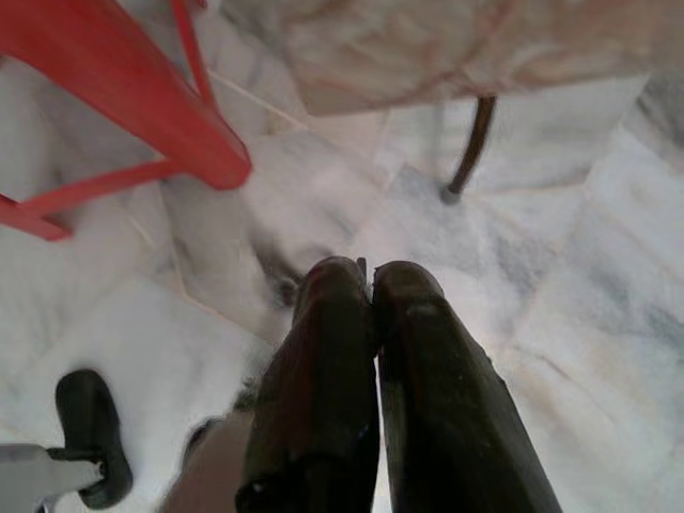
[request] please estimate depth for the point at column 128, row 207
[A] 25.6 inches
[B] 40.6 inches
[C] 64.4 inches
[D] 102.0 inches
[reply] A
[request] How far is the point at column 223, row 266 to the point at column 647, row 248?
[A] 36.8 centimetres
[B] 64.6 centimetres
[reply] B
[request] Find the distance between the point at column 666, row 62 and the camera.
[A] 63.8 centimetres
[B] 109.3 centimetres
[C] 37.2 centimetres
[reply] C
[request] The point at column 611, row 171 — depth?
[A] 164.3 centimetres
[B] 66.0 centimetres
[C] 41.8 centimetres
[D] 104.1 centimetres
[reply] B
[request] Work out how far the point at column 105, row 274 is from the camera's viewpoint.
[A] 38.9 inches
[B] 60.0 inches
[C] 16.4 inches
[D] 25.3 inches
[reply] D
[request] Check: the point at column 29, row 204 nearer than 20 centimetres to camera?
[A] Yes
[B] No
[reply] B
